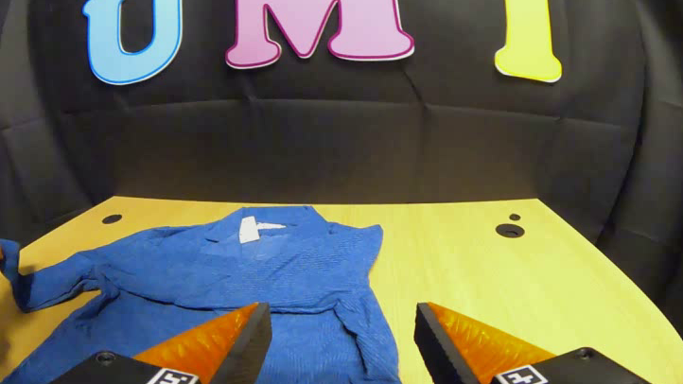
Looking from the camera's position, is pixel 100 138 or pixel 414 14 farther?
pixel 100 138

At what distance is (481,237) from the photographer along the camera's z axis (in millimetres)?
440

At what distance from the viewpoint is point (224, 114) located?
0.548 meters

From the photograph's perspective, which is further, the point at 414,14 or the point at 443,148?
the point at 443,148

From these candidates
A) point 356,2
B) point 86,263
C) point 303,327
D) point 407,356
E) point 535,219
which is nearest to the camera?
point 407,356

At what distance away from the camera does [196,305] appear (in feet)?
0.937

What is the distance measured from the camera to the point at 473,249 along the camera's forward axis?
412mm

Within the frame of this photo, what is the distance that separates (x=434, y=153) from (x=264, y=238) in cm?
35.8

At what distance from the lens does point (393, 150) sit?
0.563 m

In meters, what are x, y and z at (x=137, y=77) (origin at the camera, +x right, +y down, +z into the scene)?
(-0.446, -0.279, 0.501)

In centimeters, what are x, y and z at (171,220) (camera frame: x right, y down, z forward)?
(-34.6, 7.1, 54.4)

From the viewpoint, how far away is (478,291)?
0.318 m

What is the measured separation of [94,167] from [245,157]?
50.5 cm

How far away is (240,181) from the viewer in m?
0.626

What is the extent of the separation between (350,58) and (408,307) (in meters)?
0.444

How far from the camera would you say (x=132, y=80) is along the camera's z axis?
0.505 metres

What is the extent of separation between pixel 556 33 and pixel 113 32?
0.952 metres

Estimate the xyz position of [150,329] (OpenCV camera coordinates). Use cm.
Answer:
(-20.2, 17.1, 24.3)

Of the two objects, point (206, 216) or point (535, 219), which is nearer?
point (535, 219)

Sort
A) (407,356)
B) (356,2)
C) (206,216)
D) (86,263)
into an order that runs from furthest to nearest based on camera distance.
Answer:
(206,216)
(356,2)
(86,263)
(407,356)

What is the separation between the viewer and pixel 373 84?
1.631ft

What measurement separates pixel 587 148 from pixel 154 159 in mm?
1008

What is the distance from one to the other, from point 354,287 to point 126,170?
26.39 inches
